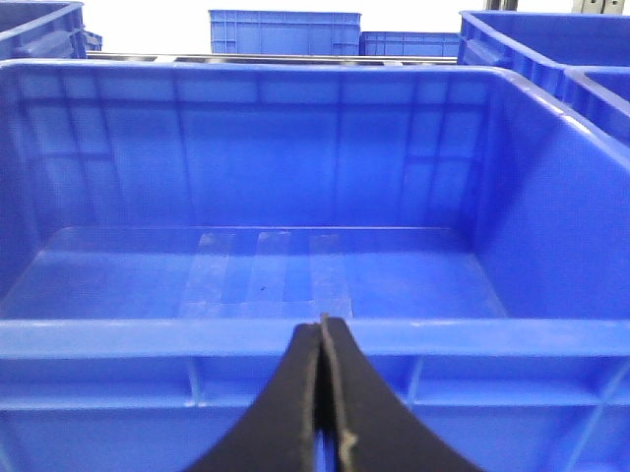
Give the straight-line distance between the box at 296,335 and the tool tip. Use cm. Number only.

1.7

